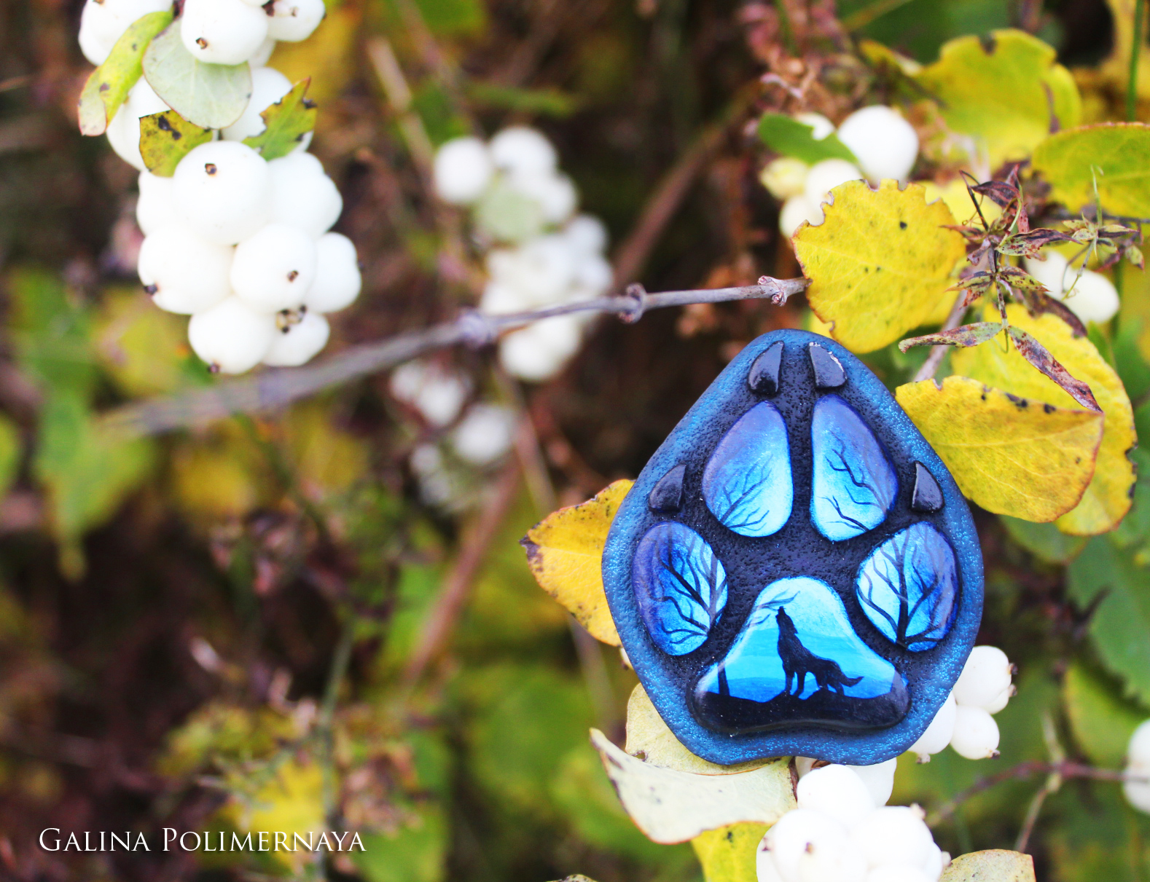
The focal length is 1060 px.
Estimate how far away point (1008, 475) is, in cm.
11.5
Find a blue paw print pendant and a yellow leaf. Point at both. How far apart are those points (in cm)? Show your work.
Blue paw print pendant: at (796, 565), depth ≈ 11.6 cm
Yellow leaf: at (1048, 391), depth ≈ 12.4 cm
Difference across the image ≈ 3.6 cm
Depth difference = 12.4 − 11.6 = 0.8 cm
Distance = √(difference across the image² + depth difference²) = √(3.6² + 0.8²) = 3.7 cm
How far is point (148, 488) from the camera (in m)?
0.27
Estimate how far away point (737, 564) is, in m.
0.12
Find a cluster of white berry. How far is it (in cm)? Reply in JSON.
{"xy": [527, 242], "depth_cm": 21.1}
